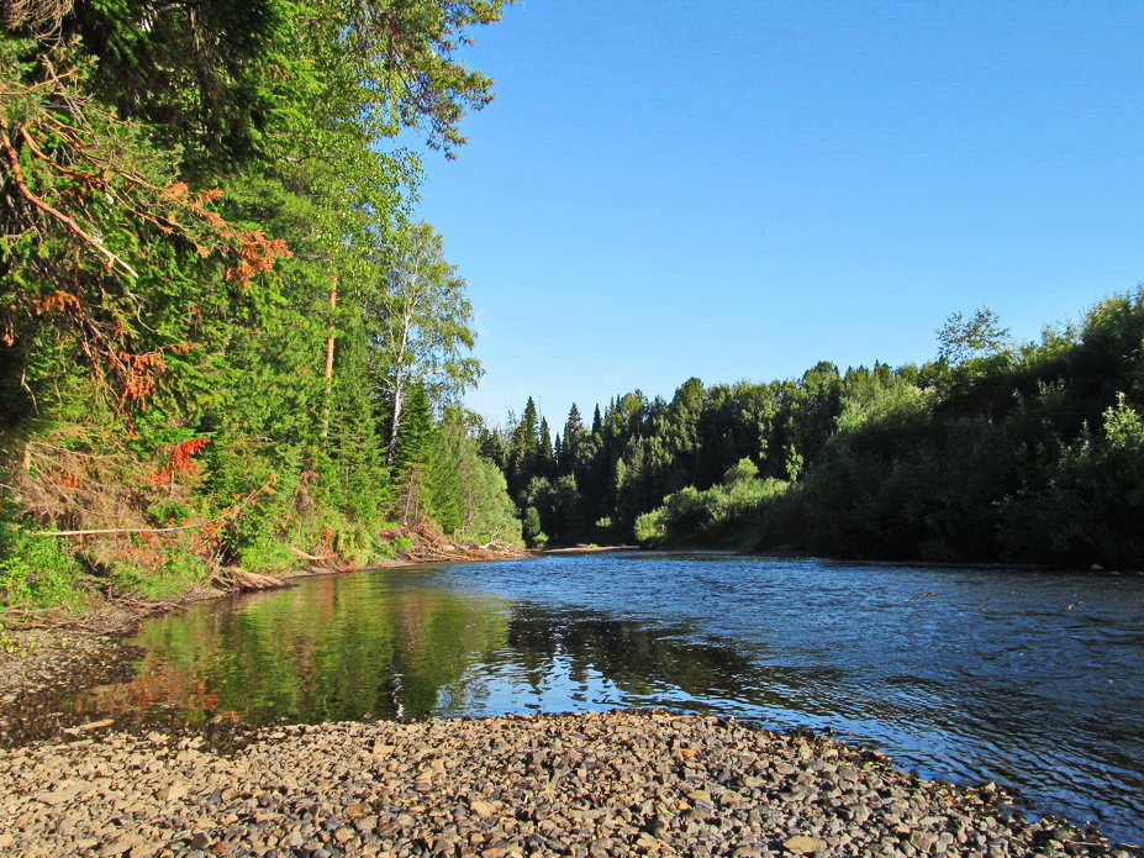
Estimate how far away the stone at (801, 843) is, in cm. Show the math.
Opposite edges: (783, 844), (825, 844)
Actual span ~ 30.2 cm
Span in the image = 825 - 783 = 42 px
Focal length ~ 730 px
Distance = focal length * actual span / span in the image = 730 * 30.2 / 42 = 524.9 cm
